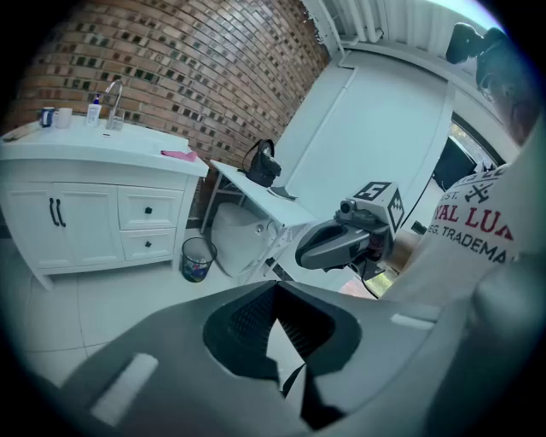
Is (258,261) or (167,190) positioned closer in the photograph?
(167,190)

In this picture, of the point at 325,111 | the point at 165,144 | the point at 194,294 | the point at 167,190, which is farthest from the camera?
the point at 325,111

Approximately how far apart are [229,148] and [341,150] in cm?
103.8

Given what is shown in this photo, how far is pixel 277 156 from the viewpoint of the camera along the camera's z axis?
140.9 cm

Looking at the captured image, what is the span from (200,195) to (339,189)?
1.327 metres

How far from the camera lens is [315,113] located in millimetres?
1164

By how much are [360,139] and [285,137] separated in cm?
81.1

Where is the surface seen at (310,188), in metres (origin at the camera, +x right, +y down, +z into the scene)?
(0.342, -0.284, 1.200)

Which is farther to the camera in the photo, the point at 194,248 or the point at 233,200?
the point at 233,200

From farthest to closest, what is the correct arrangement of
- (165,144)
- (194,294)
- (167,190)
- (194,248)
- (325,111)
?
(325,111) > (194,248) > (194,294) > (165,144) > (167,190)

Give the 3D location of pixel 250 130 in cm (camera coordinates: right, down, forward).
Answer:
(-24.1, -84.1, 108.7)

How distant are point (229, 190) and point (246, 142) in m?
0.517

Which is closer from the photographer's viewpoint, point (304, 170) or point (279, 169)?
point (279, 169)

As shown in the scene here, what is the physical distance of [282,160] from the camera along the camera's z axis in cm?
137.1

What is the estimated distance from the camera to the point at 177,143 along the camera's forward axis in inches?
27.34

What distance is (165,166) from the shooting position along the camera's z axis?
0.402m

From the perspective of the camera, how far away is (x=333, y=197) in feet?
3.575

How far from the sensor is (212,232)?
3.773 ft

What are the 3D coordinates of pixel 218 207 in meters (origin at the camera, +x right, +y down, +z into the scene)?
(-0.510, -0.088, 1.102)

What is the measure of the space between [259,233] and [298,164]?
2.779 feet

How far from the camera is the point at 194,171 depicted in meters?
0.509

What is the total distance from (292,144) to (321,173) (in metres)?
0.493

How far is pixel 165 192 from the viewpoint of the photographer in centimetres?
48.9
